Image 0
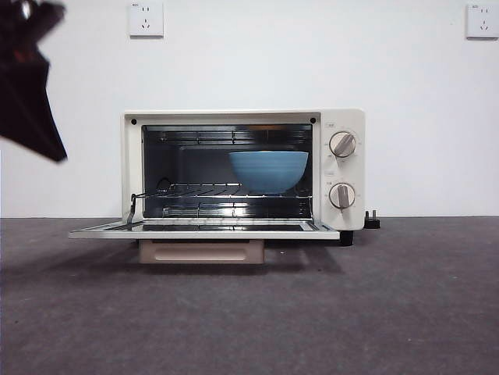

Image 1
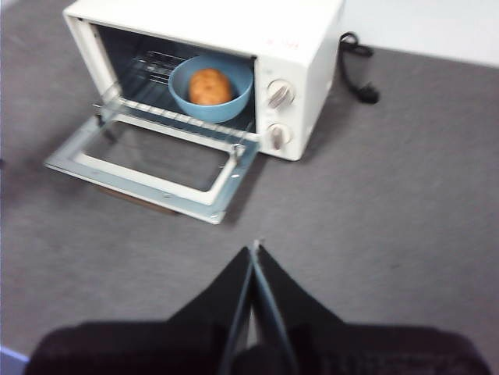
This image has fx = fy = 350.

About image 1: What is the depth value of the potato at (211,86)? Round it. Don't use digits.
Forty-nine centimetres
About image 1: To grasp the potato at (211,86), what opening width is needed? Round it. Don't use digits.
Six centimetres
